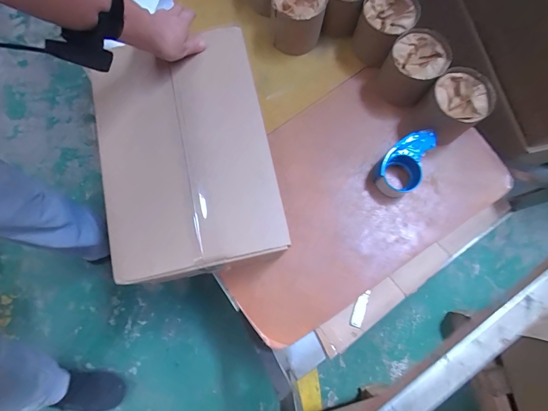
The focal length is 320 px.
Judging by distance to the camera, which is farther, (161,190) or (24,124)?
(24,124)

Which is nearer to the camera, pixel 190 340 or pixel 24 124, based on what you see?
pixel 190 340

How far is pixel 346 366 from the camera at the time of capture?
2.878 ft

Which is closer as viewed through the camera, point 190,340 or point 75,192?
point 190,340

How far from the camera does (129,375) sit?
2.812 ft

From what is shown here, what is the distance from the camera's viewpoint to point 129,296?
89.9 cm

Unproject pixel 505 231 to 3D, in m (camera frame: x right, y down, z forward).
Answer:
(0.703, 0.080, 0.984)

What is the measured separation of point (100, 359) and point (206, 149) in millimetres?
690

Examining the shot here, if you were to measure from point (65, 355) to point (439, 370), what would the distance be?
3.012 feet

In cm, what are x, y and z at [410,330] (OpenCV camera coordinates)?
(37.9, 34.8, 89.9)

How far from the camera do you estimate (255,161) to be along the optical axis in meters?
0.546

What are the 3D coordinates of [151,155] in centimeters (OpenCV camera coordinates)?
(-20.0, -8.2, 53.1)

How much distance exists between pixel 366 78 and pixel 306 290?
0.516 m

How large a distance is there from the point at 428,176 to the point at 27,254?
108.2 cm

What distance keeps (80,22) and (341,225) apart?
536 mm

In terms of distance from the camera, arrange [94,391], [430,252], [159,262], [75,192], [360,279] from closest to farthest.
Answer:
[159,262] → [360,279] → [430,252] → [94,391] → [75,192]

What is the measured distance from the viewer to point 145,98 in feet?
1.738

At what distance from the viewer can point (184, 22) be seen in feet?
1.777

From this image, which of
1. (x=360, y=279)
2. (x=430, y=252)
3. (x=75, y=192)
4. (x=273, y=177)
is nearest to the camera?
(x=273, y=177)

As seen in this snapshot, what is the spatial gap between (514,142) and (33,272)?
1.279 meters

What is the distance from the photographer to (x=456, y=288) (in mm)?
934

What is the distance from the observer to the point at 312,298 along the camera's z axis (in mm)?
651

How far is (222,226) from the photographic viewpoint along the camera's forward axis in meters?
0.516
